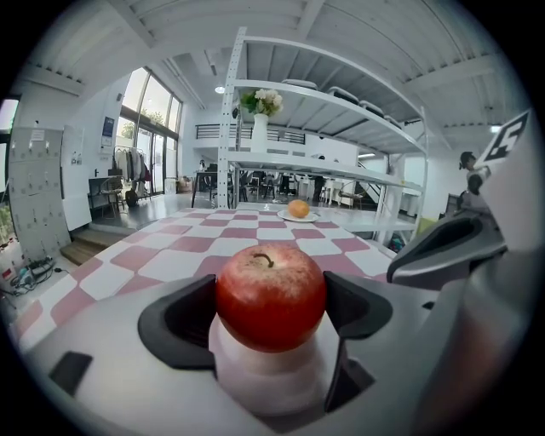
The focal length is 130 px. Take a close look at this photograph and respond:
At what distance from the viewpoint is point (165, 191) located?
3965mm

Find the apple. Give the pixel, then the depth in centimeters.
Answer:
(271, 296), 7.0 centimeters

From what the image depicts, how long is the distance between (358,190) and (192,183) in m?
6.312

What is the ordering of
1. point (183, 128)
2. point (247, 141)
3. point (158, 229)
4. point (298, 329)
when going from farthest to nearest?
point (247, 141)
point (183, 128)
point (158, 229)
point (298, 329)

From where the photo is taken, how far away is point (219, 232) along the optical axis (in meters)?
0.303

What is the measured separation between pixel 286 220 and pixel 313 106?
0.847 m

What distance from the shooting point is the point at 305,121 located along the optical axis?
3.205 feet

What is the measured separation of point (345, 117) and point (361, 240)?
1016 mm

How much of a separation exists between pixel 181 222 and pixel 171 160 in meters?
5.724

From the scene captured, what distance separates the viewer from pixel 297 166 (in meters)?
0.713

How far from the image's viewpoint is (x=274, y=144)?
5.450 meters

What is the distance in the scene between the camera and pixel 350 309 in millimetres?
63

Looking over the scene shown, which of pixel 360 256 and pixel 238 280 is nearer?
pixel 238 280

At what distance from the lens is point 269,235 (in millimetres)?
311

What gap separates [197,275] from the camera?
15.6 centimetres

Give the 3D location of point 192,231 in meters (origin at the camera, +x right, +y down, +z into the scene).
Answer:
(-0.203, 0.040, 0.298)

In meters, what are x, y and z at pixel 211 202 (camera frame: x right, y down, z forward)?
(-1.610, -0.358, 3.227)

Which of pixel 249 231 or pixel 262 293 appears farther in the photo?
pixel 249 231
